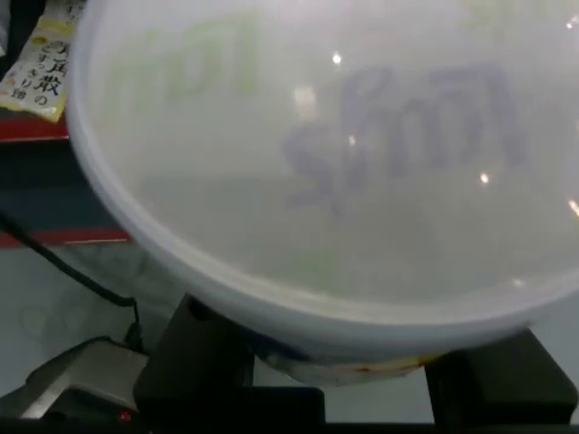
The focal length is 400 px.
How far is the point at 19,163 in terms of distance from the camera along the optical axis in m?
1.085

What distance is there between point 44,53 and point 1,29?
11.2 centimetres

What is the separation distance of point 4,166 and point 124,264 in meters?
0.423

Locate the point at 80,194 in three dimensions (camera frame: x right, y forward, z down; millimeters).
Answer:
(-550, 1050, -59)

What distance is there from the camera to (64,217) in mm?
1038

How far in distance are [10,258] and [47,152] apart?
300 millimetres

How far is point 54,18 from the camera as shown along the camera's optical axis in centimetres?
70.9

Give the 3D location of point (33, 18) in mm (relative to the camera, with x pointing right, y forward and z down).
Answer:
(-469, 731, -364)

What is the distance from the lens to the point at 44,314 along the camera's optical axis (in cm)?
102.7

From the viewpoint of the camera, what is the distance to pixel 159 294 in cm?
104.1

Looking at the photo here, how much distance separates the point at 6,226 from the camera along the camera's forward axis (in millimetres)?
1033

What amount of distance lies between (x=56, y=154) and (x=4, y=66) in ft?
1.428

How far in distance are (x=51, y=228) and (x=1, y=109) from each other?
450 millimetres

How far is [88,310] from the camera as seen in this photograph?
102.5cm

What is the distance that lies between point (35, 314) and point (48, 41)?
0.692 meters

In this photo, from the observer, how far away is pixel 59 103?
2.089 ft

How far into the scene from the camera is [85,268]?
1.066 metres

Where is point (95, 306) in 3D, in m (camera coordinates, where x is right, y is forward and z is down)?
(-0.498, 1.027, 0.232)

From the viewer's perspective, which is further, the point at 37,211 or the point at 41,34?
the point at 37,211

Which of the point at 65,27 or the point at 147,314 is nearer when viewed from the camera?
the point at 65,27
